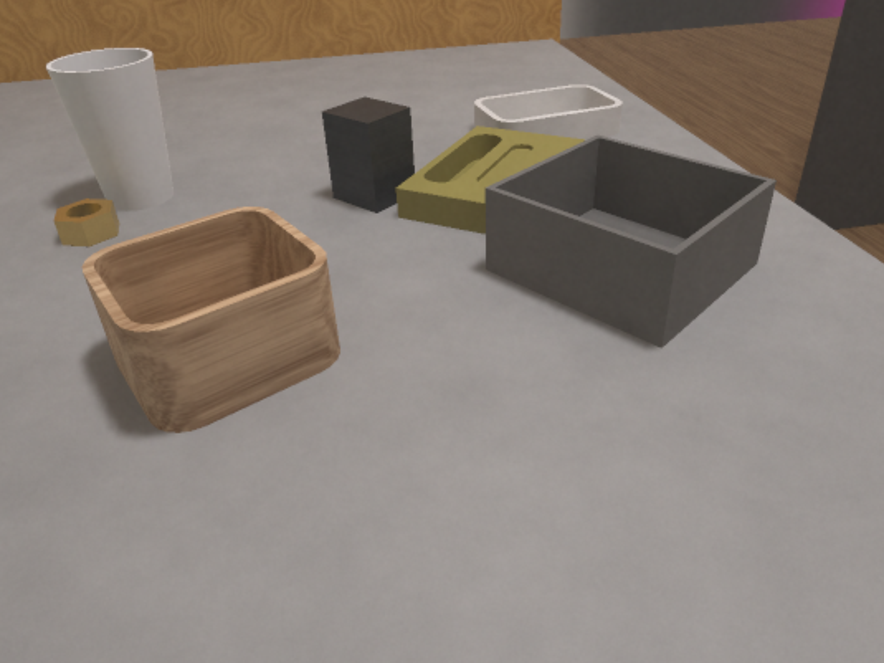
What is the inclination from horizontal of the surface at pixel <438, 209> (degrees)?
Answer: 90
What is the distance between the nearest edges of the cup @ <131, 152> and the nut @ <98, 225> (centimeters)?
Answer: 2
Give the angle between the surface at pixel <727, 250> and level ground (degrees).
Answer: 90
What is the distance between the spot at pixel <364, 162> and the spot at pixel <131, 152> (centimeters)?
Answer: 18
